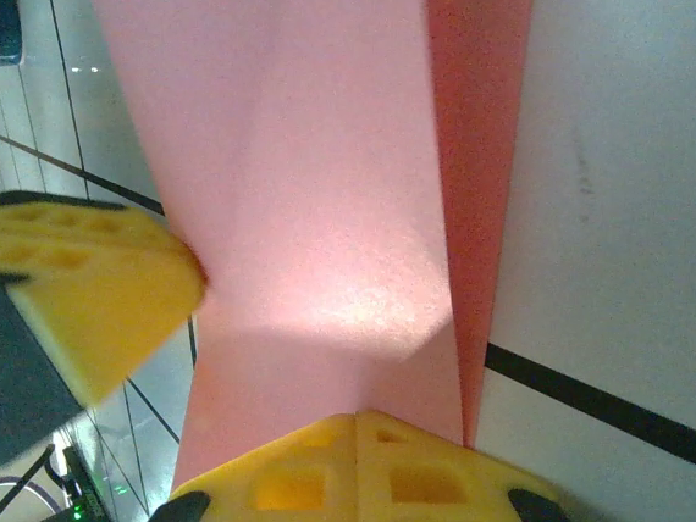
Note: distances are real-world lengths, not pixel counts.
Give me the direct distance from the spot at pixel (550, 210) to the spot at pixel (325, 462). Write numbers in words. five centimetres
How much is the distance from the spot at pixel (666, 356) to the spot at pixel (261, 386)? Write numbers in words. nine centimetres
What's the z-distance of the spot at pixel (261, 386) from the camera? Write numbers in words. twelve centimetres
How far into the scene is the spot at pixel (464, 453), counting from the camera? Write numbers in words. seven centimetres
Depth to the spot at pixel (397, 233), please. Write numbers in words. seven centimetres
